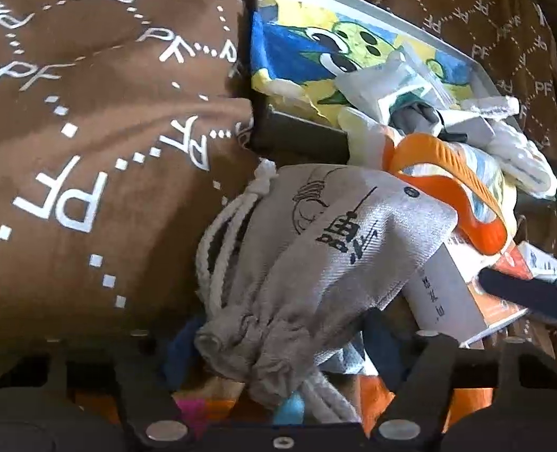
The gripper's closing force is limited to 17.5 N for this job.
How distant is the grey drawstring pouch at 322,259 from the point at 365,9? Tell me briefly.
Looks like 40.2 cm.
Find the distance between the brown quilt at 41,110 and the camera. Tell me briefly.
Maybe 11.7 cm.
Depth estimate for the spot at 408,354, please. Tell me briefly.
9.8 cm, roughly.
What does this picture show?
A grey drawstring pouch sits in front of a dark gripper on brown fabric with white markings, beside a colourful box and a pile of small items including a curved orange object.
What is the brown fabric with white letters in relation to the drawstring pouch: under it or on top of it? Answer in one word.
Under
Which sits closer to the camera, the point at 450,179 or the grey drawstring pouch at 322,259, in this frame? Tell me briefly.
I'd say the grey drawstring pouch.
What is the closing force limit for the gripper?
The closing force limit is 17.5 N.
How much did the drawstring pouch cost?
The photo doesn't show what the pouch cost, so I can't tell.
